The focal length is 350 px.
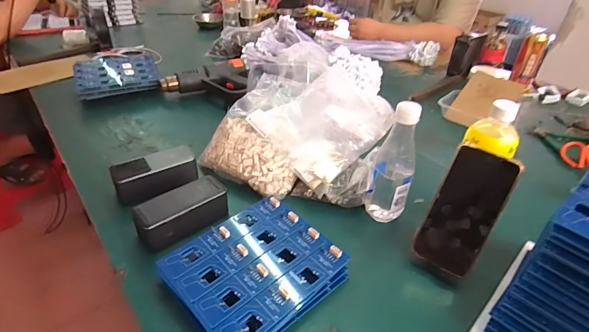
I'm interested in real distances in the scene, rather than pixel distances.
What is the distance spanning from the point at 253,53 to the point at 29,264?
1266 mm

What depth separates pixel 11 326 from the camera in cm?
124.0

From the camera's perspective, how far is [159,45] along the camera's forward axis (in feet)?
4.218

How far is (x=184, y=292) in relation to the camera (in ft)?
1.365

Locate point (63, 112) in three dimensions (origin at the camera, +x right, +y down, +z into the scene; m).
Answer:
(-0.525, -0.122, 0.798)

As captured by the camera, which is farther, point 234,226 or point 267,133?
point 267,133

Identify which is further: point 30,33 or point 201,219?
point 30,33

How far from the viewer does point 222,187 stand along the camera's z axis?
1.778ft

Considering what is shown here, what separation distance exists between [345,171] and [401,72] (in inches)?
24.49

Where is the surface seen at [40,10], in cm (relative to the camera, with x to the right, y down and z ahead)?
(-96.4, -58.8, 133.6)

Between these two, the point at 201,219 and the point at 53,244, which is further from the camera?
the point at 53,244

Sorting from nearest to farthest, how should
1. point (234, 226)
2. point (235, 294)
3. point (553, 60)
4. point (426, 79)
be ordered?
point (235, 294), point (234, 226), point (426, 79), point (553, 60)

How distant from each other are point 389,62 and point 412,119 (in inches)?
28.31

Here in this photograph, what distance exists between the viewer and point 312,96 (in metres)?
0.680

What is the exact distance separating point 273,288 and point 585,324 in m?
0.314

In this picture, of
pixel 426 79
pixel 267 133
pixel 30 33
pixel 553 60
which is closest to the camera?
pixel 267 133

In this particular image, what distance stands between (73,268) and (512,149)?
5.199 feet

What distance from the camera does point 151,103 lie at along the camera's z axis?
874mm

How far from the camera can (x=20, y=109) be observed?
134.8cm

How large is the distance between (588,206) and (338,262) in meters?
0.271

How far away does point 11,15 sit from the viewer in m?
1.112

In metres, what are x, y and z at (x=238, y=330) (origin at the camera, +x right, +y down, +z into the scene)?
(-0.061, 0.179, 0.384)

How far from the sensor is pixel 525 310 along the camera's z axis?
36.9cm
